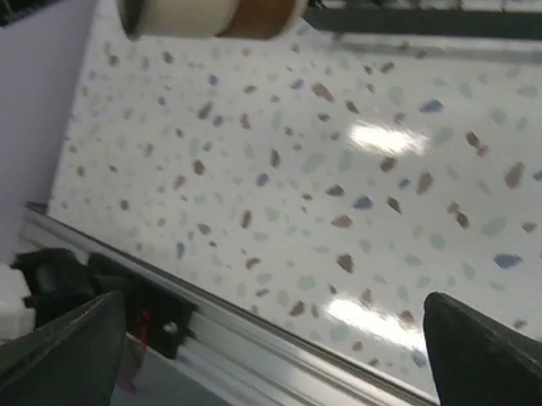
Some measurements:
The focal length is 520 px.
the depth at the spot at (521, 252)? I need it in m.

~0.392 m

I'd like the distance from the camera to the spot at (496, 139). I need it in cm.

~41.7 cm

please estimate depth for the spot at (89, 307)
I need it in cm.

~12.8 cm

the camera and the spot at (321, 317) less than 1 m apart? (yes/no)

yes

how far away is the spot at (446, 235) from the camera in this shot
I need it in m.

~0.429 m

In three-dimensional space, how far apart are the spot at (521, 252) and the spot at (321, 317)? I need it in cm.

~18.6 cm

